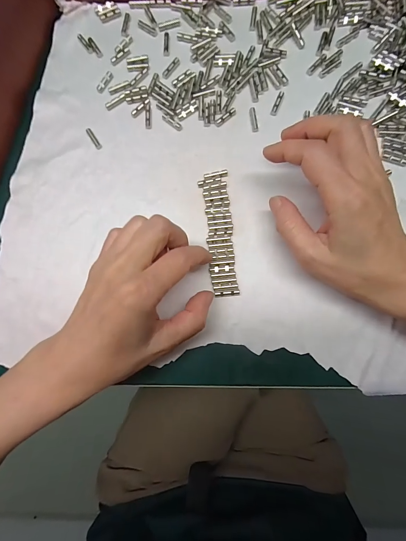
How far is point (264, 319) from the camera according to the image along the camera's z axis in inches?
8.56

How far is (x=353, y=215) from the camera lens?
0.16 m

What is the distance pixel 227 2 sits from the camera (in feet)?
0.81

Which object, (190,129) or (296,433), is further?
(296,433)

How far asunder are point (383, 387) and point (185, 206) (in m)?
0.21

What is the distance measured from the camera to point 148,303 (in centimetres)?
15.6

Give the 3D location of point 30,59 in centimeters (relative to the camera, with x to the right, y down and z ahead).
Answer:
(-16.2, -19.8, 25.6)

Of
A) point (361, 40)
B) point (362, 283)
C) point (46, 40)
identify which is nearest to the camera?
point (362, 283)

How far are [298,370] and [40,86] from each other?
34.2 centimetres

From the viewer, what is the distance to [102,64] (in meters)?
0.25

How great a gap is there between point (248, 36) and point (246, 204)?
6.15 inches

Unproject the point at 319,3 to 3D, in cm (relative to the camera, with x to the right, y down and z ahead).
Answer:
(10.1, -23.2, 23.7)

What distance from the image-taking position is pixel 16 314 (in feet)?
0.78

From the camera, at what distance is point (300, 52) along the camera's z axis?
9.40 inches

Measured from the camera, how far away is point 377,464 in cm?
38.0

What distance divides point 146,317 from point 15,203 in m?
0.18

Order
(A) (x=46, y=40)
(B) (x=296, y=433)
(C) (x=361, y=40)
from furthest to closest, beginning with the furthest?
1. (B) (x=296, y=433)
2. (A) (x=46, y=40)
3. (C) (x=361, y=40)

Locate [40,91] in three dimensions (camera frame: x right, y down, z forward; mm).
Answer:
(-153, -168, 256)

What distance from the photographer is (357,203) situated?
156 millimetres

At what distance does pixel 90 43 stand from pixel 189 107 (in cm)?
11.7

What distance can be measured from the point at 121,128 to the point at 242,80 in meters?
0.12

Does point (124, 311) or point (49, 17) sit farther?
point (49, 17)
